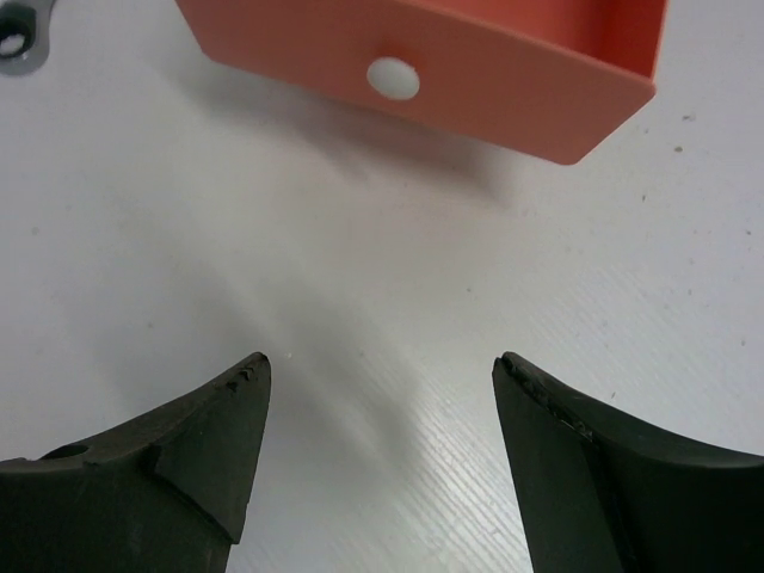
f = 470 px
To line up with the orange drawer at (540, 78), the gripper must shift right.
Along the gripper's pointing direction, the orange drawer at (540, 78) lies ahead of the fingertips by 8.8 centimeters.
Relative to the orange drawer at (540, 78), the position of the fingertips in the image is lower.
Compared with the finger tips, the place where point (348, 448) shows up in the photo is lower.
